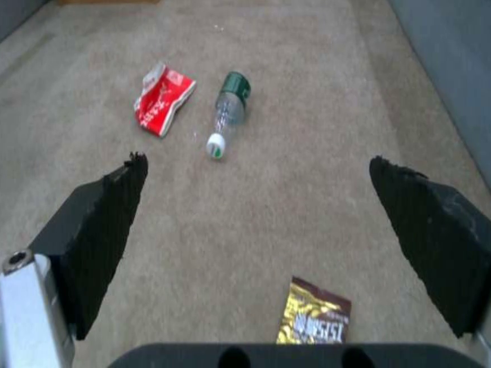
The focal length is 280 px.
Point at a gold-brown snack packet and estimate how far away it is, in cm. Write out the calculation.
Pixel: (317, 315)
Endpoints: (284, 309), (348, 325)
Span in pixels = sqrt((348 - 284)^2 + (325 - 309)^2) = 66 px
Physical span ≈ 7.5 cm
Depth = focal length * physical span / span in pixels = 280 * 7.5 / 66 = 31.8 cm
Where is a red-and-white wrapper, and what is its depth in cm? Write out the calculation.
Pixel: (167, 88)
Endpoints: (144, 128), (175, 71)
Span in pixels = sqrt((175 - 144)^2 + (128 - 71)^2) = 65 px
Physical span ≈ 14.9 cm
Depth = focal length * physical span / span in pixels = 280 * 14.9 / 65 = 64.2 cm
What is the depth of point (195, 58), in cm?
74.8
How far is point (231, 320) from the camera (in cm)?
34.5
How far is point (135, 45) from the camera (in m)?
0.814
